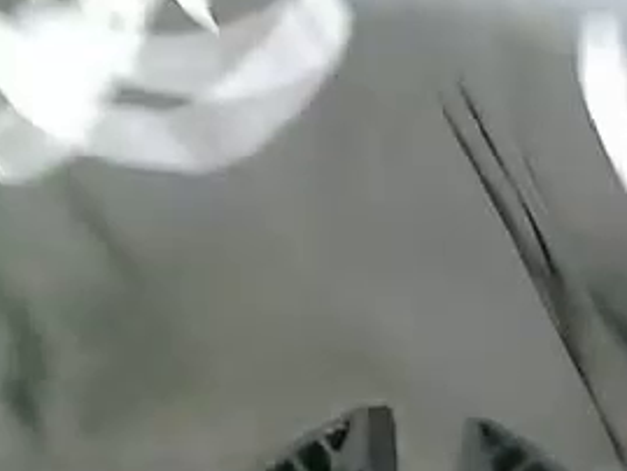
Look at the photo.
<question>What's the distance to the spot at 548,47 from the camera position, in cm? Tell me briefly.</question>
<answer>It's roughly 29.0 centimetres from the lens.</answer>
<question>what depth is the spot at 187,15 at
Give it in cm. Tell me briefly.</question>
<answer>30.4 centimetres.</answer>
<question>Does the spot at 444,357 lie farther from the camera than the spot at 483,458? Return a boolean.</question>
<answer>true</answer>
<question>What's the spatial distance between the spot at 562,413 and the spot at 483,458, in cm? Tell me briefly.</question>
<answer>About 15.7 centimetres apart.</answer>
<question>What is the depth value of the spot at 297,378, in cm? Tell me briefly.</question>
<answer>27.9 centimetres from the camera.</answer>
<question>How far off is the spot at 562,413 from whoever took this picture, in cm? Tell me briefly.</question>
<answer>Depth: 26.9 centimetres.</answer>
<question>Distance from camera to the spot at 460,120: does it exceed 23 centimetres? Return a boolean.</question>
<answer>true</answer>
